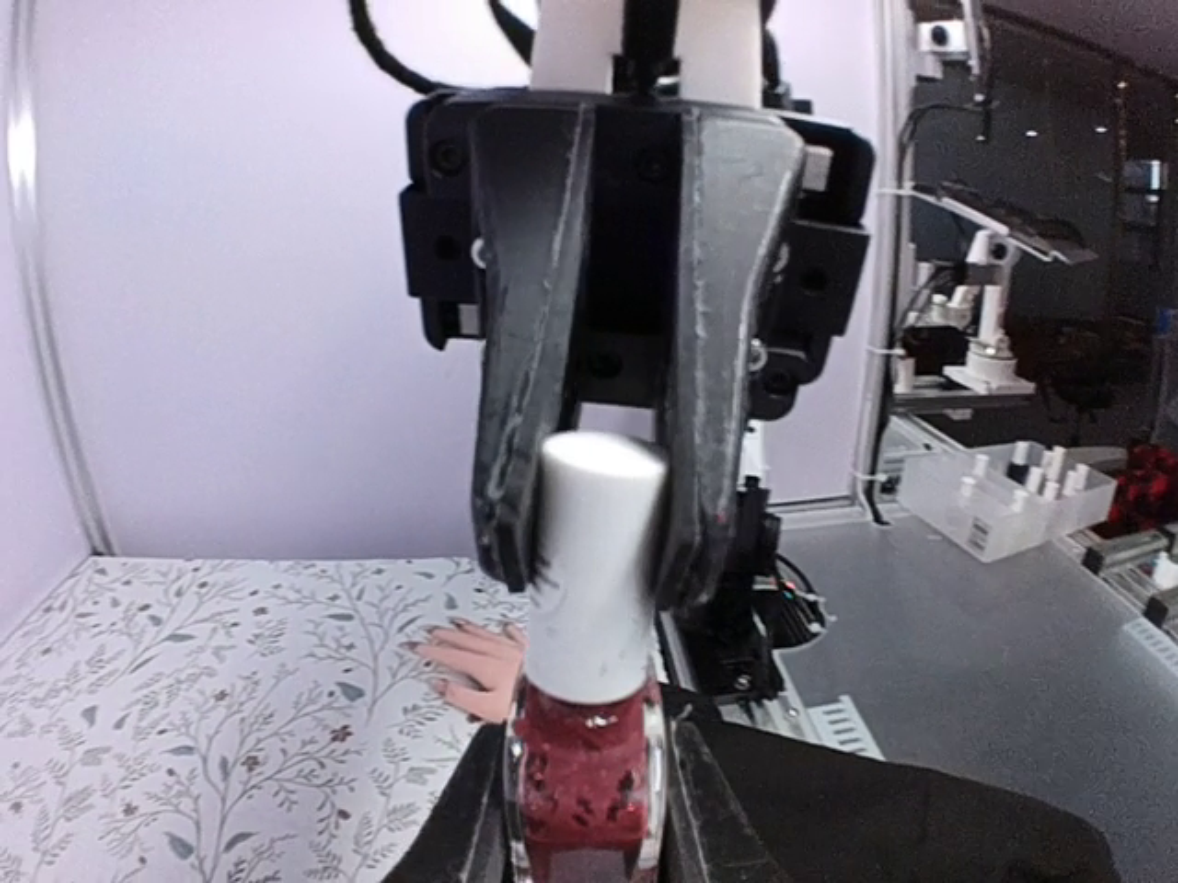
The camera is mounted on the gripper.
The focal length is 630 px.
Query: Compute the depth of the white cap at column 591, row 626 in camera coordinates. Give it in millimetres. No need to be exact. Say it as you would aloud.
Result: sixty-six millimetres
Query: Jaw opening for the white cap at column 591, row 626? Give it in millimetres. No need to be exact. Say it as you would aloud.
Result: twelve millimetres
